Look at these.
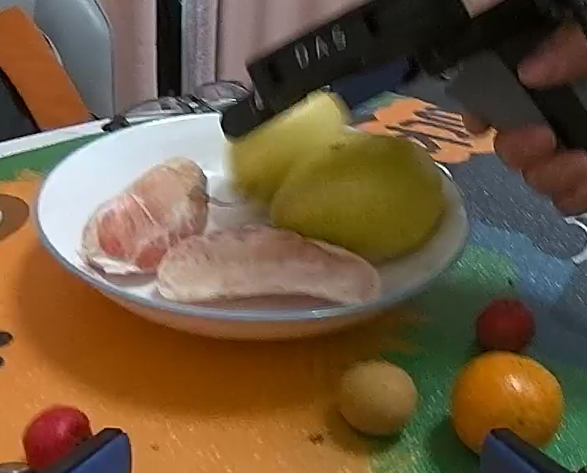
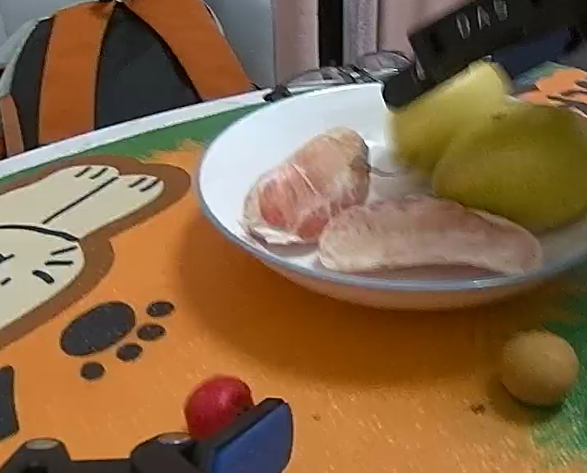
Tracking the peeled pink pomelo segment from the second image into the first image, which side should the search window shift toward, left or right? left
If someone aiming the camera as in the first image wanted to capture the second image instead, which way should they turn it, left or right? left
